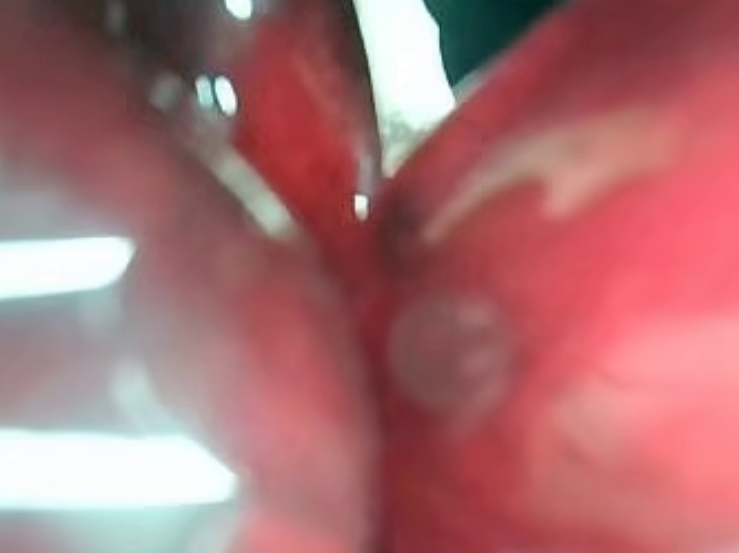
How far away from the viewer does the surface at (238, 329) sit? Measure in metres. 0.076 meters
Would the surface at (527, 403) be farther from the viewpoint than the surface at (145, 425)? yes
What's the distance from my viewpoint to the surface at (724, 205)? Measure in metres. 0.068 meters
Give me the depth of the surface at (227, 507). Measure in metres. 0.068 meters
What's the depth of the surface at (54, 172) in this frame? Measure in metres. 0.058 meters
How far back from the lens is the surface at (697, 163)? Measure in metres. 0.069 meters
